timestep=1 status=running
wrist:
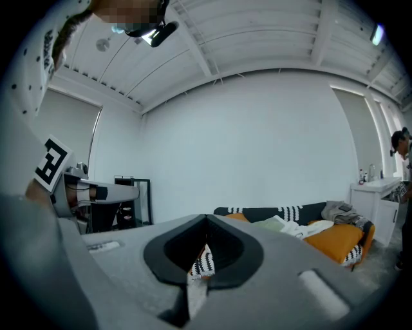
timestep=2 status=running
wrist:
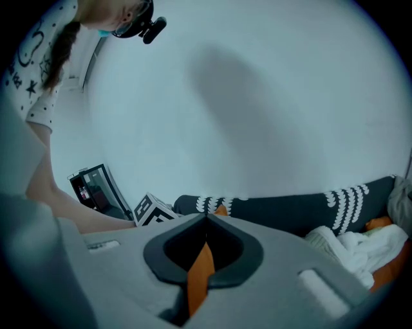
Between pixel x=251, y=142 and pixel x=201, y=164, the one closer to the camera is pixel x=251, y=142.
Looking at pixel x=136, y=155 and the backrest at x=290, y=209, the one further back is pixel x=136, y=155.
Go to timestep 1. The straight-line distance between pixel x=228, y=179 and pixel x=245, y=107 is 104 centimetres.
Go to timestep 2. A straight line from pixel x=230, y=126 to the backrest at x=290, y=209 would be 40 centimetres long.
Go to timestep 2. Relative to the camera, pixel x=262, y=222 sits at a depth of 33 centimetres.
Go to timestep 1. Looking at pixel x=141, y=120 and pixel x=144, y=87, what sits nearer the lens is pixel x=144, y=87.
